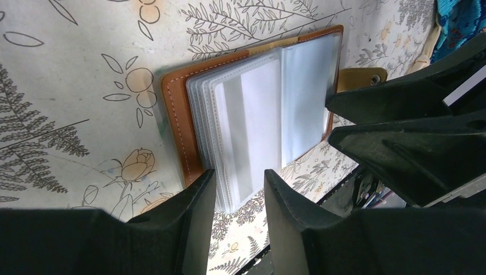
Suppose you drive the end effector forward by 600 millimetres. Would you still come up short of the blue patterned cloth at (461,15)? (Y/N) N.
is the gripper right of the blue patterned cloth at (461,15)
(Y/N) N.
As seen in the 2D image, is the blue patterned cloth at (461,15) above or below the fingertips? Above.
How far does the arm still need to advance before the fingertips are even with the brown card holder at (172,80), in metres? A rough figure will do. Around 0.02 metres.
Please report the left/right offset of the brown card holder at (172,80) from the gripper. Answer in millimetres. Left by 33 millimetres.
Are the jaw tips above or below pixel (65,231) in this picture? Above.
